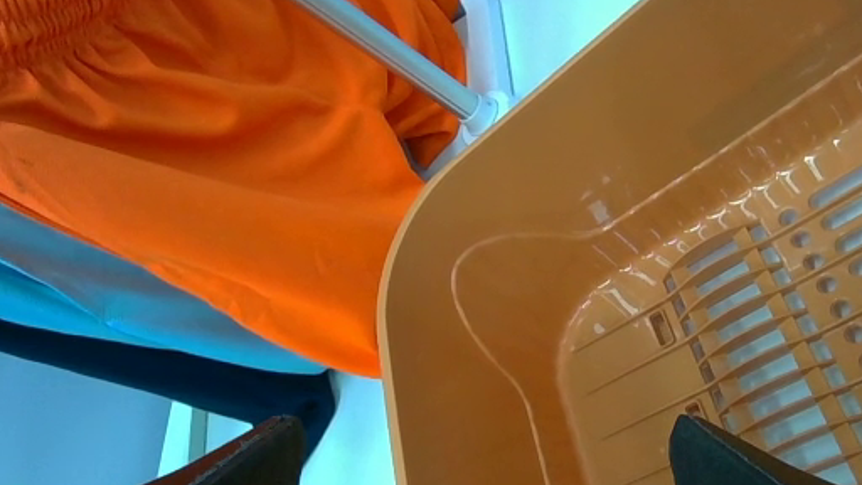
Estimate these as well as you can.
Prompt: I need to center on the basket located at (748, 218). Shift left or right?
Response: right

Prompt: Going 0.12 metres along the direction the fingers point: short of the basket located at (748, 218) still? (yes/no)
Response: yes

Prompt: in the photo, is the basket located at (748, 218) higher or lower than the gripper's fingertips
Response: higher

